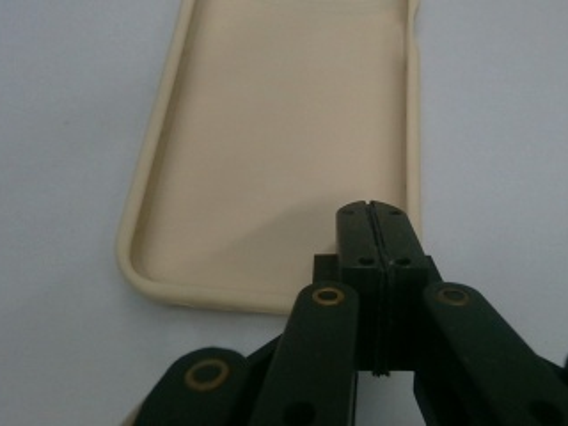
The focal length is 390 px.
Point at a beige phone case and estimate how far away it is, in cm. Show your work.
Pixel: (283, 141)
Opposite edges: (141, 156), (418, 156)
Span in pixels = 418 - 141 = 277 px
Physical span ≈ 8.5 cm
Distance from the camera = focal length × physical span / span in pixels = 390 × 8.5 / 277 = 12.0 cm
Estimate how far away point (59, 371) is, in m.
0.096
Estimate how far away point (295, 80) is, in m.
0.134
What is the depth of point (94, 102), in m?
0.122
